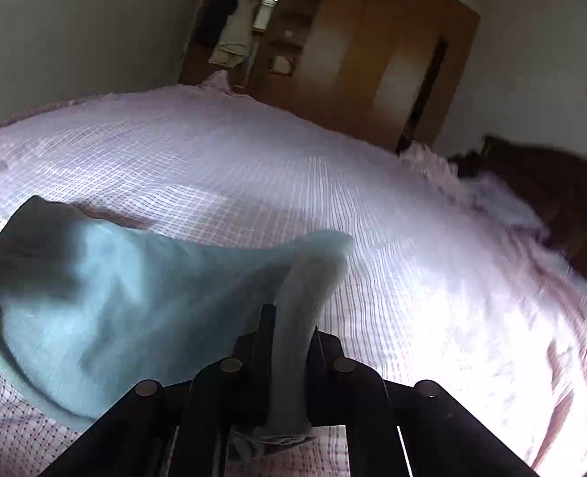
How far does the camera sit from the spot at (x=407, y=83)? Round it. ~7 feet
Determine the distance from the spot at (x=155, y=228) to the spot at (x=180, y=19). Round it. ~10 feet
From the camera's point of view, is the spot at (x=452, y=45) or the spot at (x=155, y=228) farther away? the spot at (x=452, y=45)
